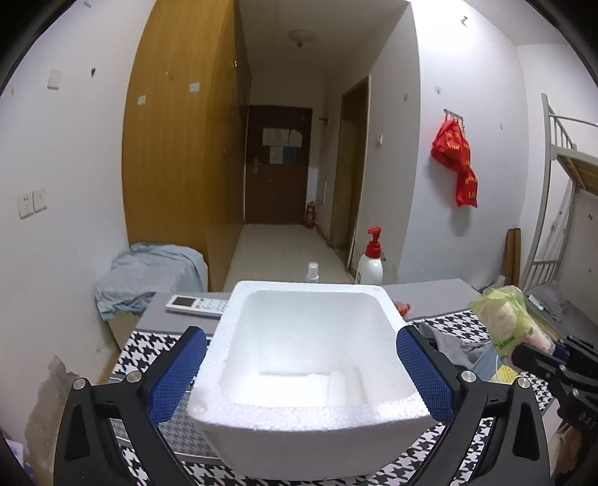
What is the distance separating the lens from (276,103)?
313.5 cm

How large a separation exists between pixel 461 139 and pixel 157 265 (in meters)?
2.005

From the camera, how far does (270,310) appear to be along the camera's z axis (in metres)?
0.259

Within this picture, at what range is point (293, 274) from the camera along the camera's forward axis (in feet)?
7.591

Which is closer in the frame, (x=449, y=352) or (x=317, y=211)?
(x=449, y=352)

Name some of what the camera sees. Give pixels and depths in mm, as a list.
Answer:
- white foam box [306, 374]: 305 mm
- remote control [196, 306]: 444 mm

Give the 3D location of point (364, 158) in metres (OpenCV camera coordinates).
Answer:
(0.602, -0.965, 1.977)

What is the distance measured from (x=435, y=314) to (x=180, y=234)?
1.391 metres

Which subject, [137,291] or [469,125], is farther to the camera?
[469,125]

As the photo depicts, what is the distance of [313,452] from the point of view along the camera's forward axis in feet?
0.392

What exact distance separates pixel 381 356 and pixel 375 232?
0.230m

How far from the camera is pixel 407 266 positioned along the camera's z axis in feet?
4.956

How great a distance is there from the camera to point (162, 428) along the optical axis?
20.1 cm

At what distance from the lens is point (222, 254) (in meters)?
1.938

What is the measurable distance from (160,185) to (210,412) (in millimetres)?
1417

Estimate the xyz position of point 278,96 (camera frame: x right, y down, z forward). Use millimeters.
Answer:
(-370, -2690, 3086)

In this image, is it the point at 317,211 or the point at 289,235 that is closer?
the point at 289,235

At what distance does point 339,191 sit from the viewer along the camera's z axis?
277.6 centimetres
